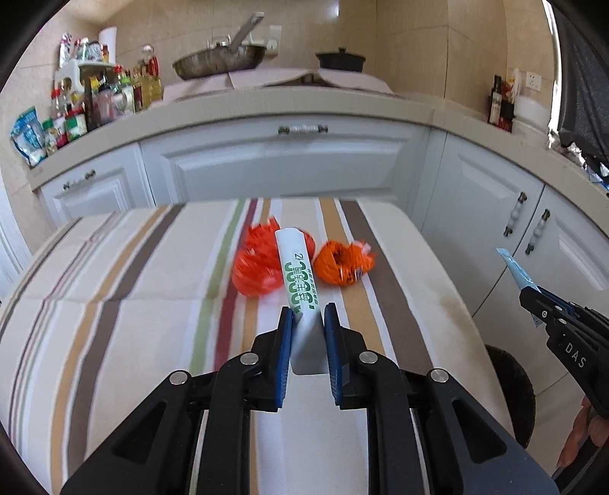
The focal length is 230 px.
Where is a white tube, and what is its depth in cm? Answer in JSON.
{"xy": [307, 356], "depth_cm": 10.9}
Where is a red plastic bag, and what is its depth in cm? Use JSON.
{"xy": [257, 269], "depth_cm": 18.2}
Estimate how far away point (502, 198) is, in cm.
40.8
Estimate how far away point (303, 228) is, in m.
0.297
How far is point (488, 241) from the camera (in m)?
0.476
